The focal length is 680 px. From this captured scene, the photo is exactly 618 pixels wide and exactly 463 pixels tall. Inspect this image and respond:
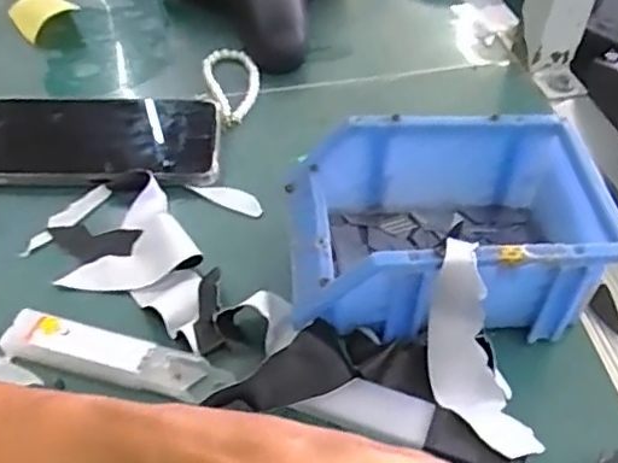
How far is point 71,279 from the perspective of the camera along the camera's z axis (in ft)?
1.374

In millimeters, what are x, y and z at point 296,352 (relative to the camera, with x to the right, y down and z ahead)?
(-7, 64, 362)

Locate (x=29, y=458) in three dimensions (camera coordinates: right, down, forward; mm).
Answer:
(-93, 76, 232)

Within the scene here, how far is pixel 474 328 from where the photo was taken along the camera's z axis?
359 mm

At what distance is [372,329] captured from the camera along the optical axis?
15.35 inches

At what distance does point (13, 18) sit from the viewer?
0.625 m

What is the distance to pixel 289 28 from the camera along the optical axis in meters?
0.580

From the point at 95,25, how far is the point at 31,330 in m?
0.350

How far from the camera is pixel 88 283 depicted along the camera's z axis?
418 mm

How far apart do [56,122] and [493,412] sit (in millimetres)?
363

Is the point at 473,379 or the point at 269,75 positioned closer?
the point at 473,379

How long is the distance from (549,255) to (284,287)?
5.79 inches

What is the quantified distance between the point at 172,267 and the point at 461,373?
17.8 centimetres

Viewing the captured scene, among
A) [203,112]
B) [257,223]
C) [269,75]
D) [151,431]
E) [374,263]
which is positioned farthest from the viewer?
[269,75]

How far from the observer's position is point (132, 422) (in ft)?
0.747

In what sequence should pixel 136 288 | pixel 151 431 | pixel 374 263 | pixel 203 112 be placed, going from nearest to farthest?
pixel 151 431
pixel 374 263
pixel 136 288
pixel 203 112

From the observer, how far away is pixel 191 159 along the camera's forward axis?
49.0 centimetres

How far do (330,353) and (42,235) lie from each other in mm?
205

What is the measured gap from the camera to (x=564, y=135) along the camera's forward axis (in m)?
0.425

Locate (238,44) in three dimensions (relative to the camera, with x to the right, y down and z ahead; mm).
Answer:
(-61, -163, 597)

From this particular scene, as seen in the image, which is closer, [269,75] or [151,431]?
[151,431]

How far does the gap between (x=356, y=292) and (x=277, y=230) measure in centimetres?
9.9
